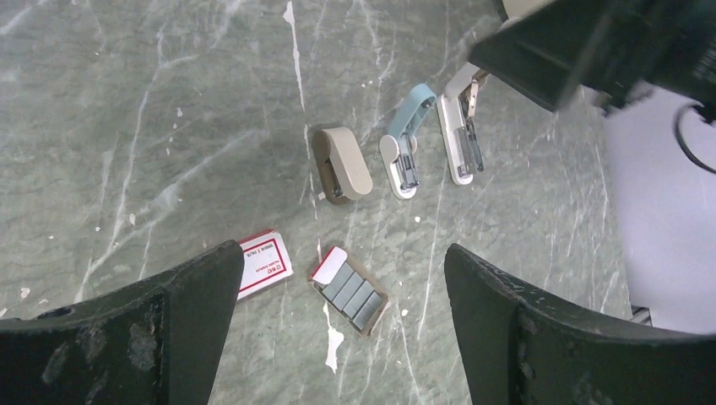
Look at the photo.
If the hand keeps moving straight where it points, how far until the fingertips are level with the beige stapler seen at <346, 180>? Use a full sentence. Measured along the approach axis, the fingertips are short of the beige stapler seen at <346, 180> by 0.119 m.
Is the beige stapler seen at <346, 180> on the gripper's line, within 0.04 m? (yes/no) No.
